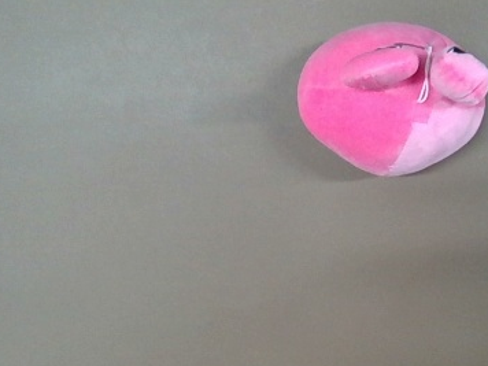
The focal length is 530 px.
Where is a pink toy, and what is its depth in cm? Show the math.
Position in the image: (391, 93)
Edges: (322, 45), (462, 145)
Size in pixels = √((462 - 322)² + (145 - 45)²) = 172 px
Real size ≈ 18.3 cm
Distance from the camera = focal length × real size / size in pixels = 530 × 18.3 / 172 = 56.4 cm
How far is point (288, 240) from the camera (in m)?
0.64
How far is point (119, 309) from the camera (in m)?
0.67
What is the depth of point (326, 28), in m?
0.59
